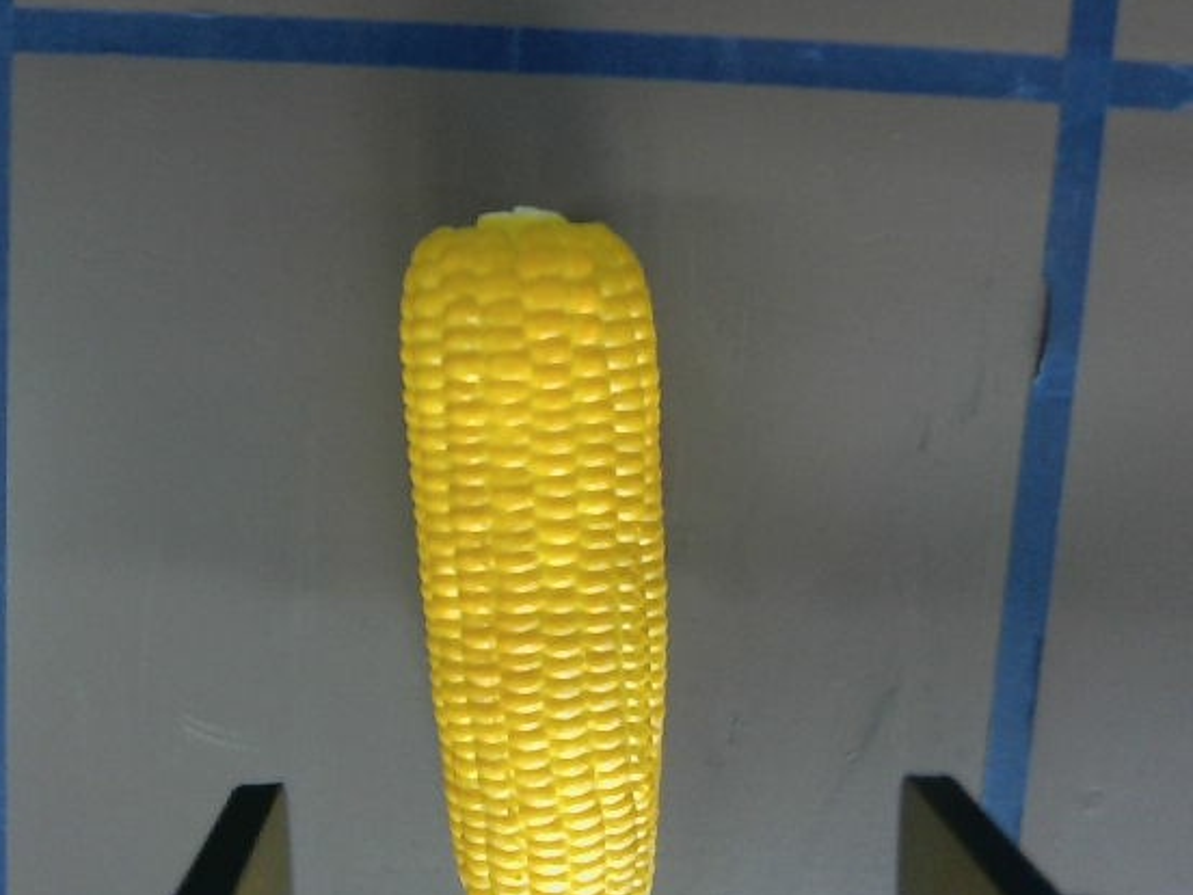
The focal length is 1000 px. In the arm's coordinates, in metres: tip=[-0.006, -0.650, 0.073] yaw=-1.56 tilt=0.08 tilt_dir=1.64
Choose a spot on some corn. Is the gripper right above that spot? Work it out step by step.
Corn: pixel (528, 331)
Going straight down, the gripper lands at: (585, 739)
Gap right in the picture ≈ -0.009 m
Gap up in the picture ≈ 0.075 m
Picture right, in the arm's axes = (cos(yaw), sin(yaw)) = (cos(-1.56), sin(-1.56)) = (0.011, -1.000)
Picture up, in the arm's axes = (-sin(yaw), cos(yaw)) = (1.000, 0.011)
Move = gap right × picture right + gap up × picture up = -0.009 × (0.011, -1.000) + 0.075 × (1.000, 0.011) = (0.075, 0.010) m
New position = tip + move = (-0.006, -0.650) + (0.075, 0.010) = (0.069, -0.640) m
Length of the move = √(0.075² + 0.010²) = 0.076 m
Lined up (within 0.02 m)? 0.076 ≥ 0.02, so no
